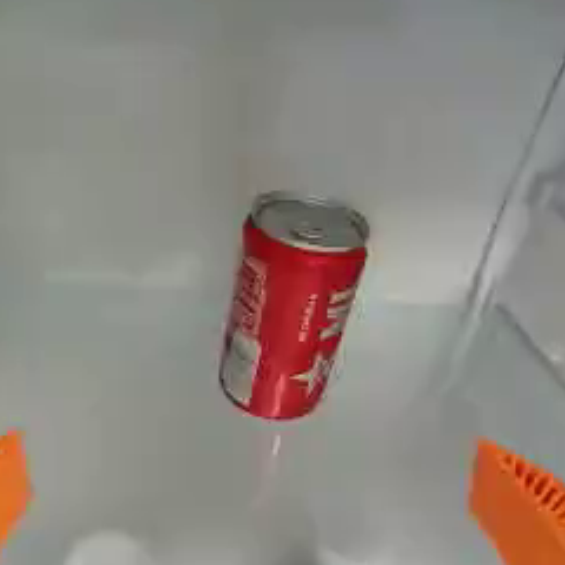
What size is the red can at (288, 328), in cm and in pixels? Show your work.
Physical span ~ 11.4 cm
Edges: (272, 421), (312, 198)
Apparent span = sqrt((312 - 272)**2 + (421 - 198)**2) = 227 px
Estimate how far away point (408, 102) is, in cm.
34.7
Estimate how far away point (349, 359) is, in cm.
43.9
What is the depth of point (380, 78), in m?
0.336
